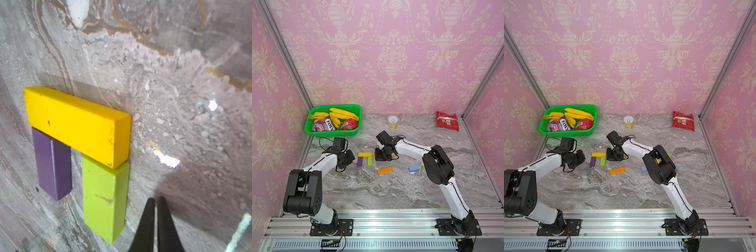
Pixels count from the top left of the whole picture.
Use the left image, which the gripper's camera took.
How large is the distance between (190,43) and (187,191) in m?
0.072

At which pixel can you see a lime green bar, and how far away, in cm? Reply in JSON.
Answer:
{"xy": [104, 198], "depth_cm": 10.5}

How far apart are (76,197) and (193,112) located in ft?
0.468

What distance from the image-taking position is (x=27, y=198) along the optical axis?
247 millimetres

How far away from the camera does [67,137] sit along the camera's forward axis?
112 millimetres

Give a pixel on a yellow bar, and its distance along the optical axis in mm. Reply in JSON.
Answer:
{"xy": [78, 124], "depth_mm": 100}

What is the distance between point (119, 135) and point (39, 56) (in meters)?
0.097

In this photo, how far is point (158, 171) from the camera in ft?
0.296

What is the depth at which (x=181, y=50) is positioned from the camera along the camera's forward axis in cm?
6.4

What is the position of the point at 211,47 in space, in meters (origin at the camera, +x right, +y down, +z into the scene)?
(0.036, -0.031, 0.056)

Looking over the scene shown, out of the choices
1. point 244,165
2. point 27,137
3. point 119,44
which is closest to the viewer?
point 244,165

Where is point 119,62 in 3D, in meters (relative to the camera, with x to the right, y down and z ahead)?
(-0.003, -0.034, 0.087)

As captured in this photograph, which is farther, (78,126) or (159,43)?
(78,126)

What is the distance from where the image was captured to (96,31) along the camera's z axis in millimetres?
91

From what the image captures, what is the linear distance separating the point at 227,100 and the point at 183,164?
39mm

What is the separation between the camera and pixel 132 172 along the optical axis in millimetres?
105

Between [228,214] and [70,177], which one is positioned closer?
[228,214]

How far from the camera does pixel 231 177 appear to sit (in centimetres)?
6.4

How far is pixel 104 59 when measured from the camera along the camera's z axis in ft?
0.305
